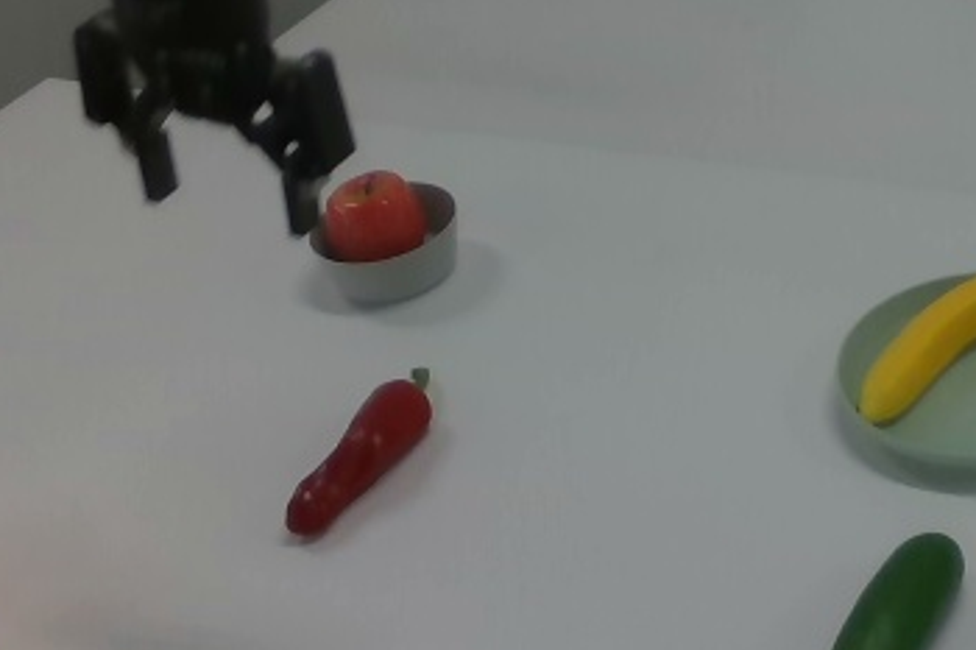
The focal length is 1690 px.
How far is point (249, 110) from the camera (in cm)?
86.8
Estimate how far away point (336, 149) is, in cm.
87.4
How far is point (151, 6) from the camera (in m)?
0.816
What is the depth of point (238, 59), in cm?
84.9
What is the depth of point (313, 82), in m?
0.848
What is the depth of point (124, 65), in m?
0.904
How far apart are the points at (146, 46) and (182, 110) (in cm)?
5.9
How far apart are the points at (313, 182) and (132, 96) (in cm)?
11.9
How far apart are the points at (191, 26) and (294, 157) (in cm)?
8.8
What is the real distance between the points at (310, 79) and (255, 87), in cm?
3.3
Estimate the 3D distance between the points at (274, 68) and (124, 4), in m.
0.077
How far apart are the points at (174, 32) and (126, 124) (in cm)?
10.3
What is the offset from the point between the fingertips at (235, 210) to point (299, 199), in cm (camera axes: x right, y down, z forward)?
4.3, -0.5, -3.3
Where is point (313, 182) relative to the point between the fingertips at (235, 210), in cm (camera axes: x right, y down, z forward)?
5.0, -1.4, -3.2
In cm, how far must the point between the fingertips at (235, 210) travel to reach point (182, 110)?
6.8
